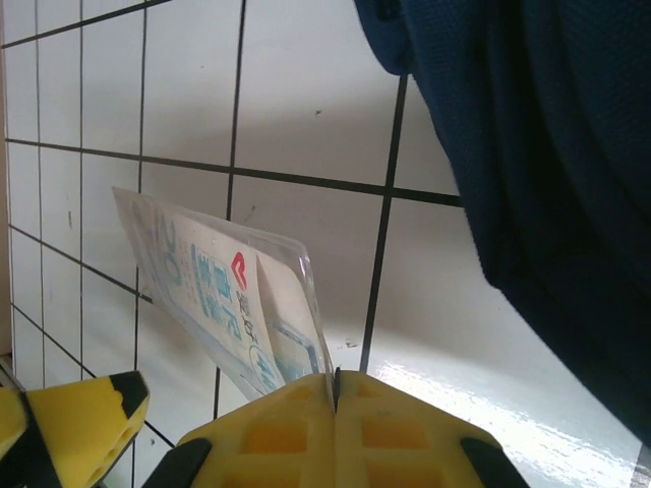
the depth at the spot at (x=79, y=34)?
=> In this image, the depth of the spot at (x=79, y=34) is roughly 32.6 centimeters.
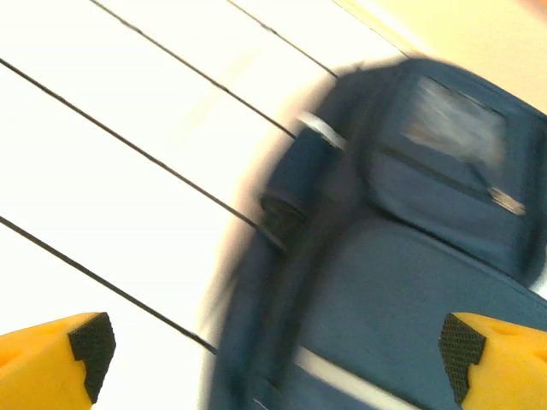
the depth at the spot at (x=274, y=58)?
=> In this image, the depth of the spot at (x=274, y=58) is roughly 35.5 centimeters.
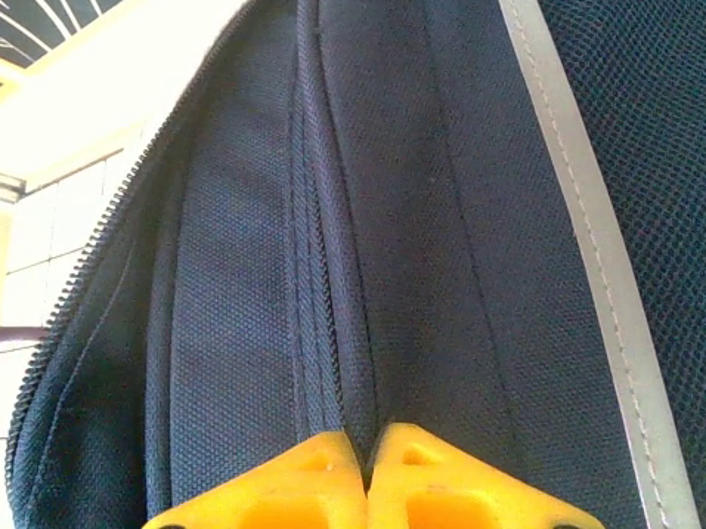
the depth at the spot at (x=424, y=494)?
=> In this image, the depth of the spot at (x=424, y=494) is roughly 7.1 centimeters.
